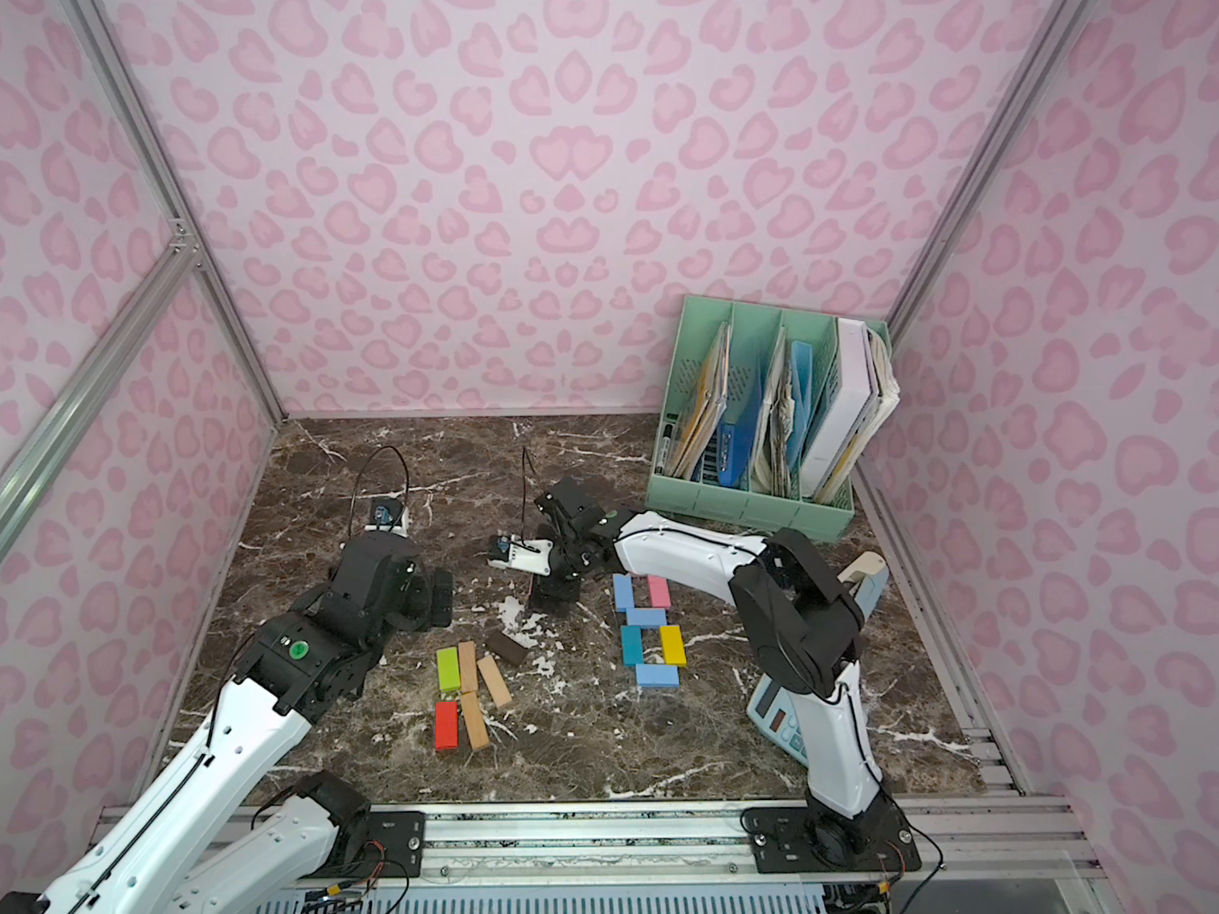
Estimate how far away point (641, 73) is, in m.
0.820
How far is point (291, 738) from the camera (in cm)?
47.4
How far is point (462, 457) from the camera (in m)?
1.170
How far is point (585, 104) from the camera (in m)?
0.847
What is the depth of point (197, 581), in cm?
100.8
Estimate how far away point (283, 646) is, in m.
0.492
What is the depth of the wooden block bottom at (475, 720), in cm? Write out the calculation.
Real size ~ 7.7 cm
Edges: (469, 692), (481, 749)
Size in pixels = sqrt((481 - 469)**2 + (749 - 692)**2) = 58 px
Focal length ~ 600 px
Depth = focal length * real size / size in pixels = 600 * 7.7 / 58 = 79.7 cm
